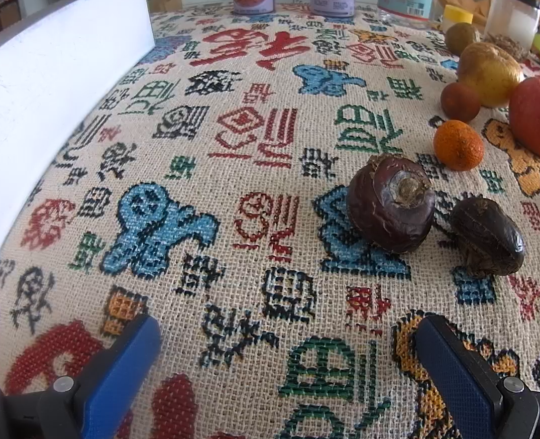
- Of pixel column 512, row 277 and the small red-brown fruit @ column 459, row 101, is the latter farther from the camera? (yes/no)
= yes
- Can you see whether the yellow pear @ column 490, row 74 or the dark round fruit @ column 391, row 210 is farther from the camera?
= yellow pear
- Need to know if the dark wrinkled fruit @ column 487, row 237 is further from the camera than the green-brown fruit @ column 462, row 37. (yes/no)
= no
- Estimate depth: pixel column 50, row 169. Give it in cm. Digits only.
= 19
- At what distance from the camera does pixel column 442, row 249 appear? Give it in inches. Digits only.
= 5
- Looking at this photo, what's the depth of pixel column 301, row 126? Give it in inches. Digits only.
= 8
